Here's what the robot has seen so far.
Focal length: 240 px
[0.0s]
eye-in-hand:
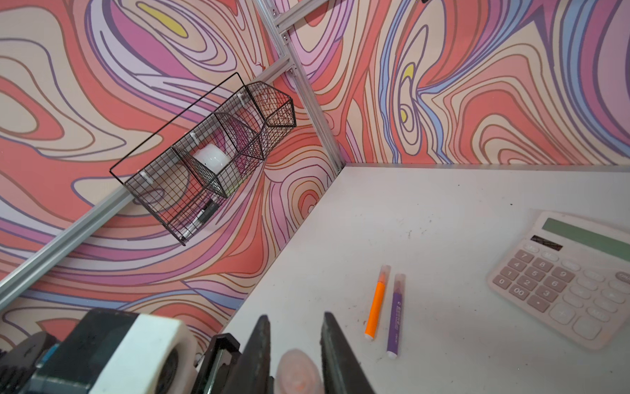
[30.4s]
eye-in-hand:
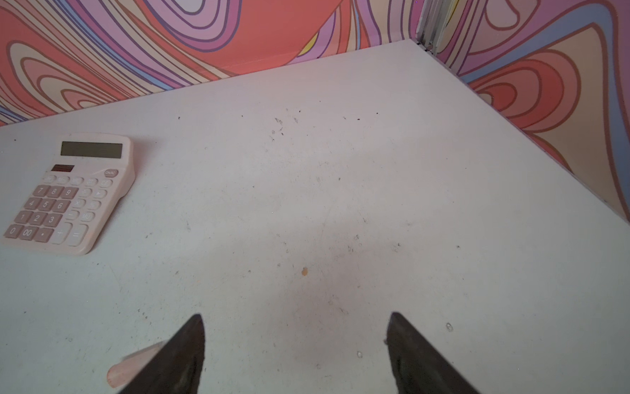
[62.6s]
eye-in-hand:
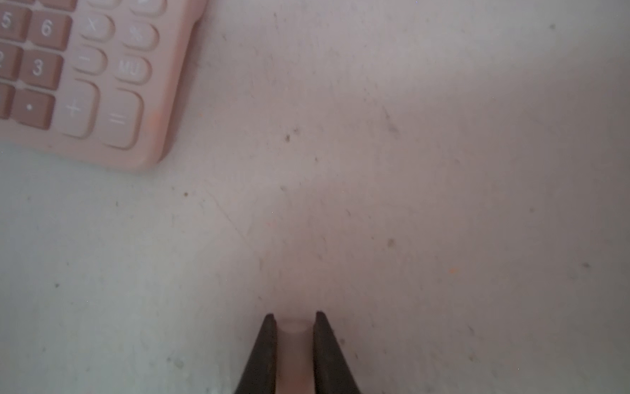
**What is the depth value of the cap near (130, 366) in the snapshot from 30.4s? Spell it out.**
nineteen centimetres

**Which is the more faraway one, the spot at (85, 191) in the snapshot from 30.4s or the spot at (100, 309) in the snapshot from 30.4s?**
the spot at (85, 191) in the snapshot from 30.4s

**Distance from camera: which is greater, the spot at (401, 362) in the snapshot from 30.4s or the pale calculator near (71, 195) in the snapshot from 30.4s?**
the pale calculator near (71, 195) in the snapshot from 30.4s

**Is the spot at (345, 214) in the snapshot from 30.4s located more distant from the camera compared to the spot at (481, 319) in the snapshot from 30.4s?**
yes

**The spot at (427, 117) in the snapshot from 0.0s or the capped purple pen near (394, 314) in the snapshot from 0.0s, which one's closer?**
the capped purple pen near (394, 314) in the snapshot from 0.0s

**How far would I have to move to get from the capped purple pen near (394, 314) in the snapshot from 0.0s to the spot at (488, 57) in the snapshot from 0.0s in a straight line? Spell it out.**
forty-seven centimetres

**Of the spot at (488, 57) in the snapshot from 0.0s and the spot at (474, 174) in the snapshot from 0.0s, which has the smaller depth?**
the spot at (488, 57) in the snapshot from 0.0s

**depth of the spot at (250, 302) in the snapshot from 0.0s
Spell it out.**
sixty-one centimetres

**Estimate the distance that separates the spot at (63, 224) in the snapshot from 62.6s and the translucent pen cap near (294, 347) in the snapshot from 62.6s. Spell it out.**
twelve centimetres

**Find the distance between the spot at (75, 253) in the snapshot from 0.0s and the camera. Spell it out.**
forty-two centimetres

